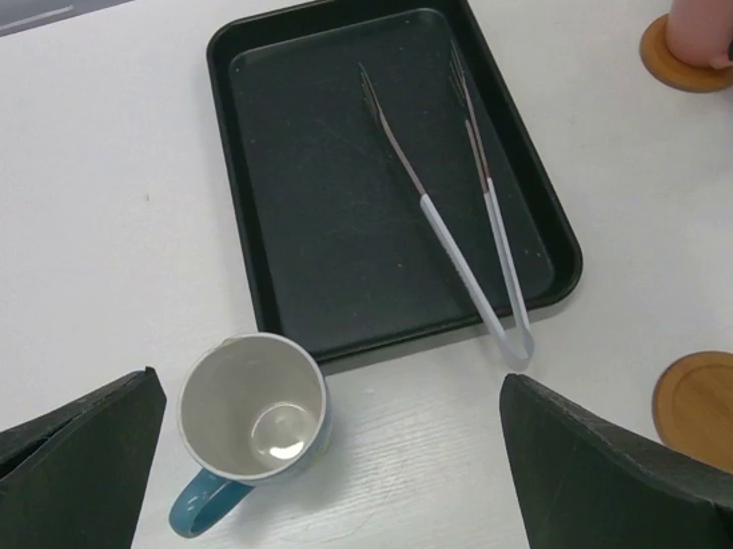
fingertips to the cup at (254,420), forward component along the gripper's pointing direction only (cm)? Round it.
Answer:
Approximately 12 centimeters.
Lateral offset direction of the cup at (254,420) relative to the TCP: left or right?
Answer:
Left.
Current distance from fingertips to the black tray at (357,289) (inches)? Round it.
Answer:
Approximately 12 inches.
